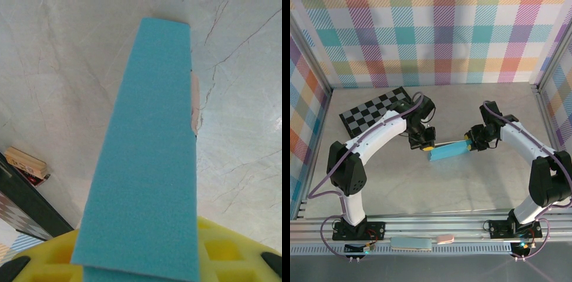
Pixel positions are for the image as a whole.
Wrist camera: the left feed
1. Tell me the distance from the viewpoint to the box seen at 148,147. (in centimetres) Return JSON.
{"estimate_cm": 7.5}
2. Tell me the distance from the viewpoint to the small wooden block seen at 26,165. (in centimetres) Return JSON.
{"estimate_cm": 33.2}
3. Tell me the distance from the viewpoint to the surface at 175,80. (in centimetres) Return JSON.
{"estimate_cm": 9.6}
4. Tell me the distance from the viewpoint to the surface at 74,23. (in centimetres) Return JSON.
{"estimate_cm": 15.7}
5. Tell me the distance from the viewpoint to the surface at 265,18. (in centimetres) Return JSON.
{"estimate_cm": 11.7}
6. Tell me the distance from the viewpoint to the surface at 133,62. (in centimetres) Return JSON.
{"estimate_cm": 10.2}
